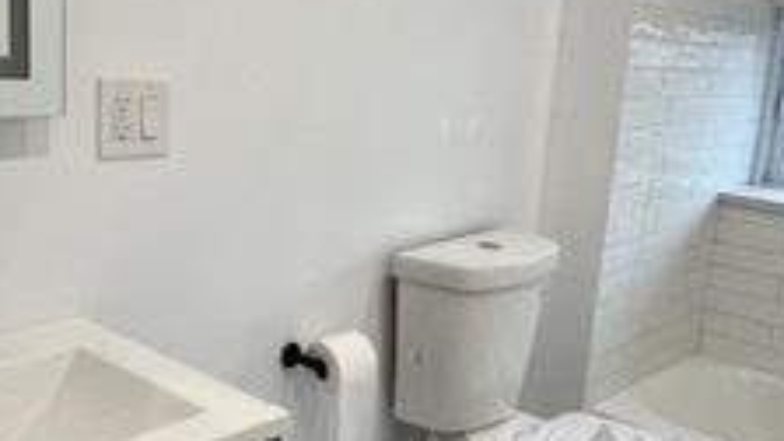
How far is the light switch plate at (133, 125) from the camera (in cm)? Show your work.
Edges: (131, 78), (131, 163)
Real size ≈ 13.7 cm
Apparent size = 163 - 78 = 85 px
Focal length ≈ 920 px
Depth = focal length * real size / apparent size = 920 * 13.7 / 85 = 148.3 cm
